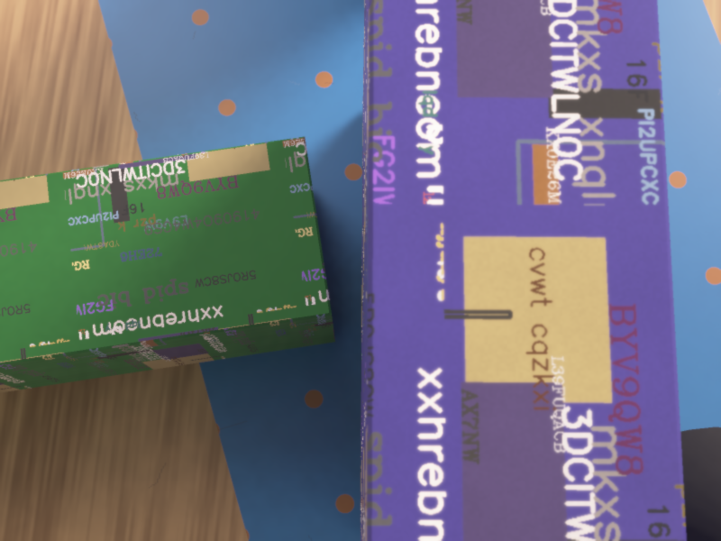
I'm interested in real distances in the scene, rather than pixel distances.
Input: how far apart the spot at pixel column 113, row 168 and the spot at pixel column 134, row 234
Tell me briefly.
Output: Best guess: 0.028 meters.
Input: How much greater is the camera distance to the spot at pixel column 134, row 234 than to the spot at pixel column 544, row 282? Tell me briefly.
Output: By about 0.228 meters.
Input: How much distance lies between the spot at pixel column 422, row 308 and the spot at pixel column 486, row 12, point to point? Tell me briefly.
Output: Just about 0.054 meters.
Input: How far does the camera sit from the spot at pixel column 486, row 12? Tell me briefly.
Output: Its depth is about 0.191 meters.
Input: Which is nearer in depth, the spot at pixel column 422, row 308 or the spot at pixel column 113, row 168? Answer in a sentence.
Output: It looks like the spot at pixel column 422, row 308 is nearer.
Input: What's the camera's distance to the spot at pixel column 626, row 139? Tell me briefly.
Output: Looks like 0.186 meters.
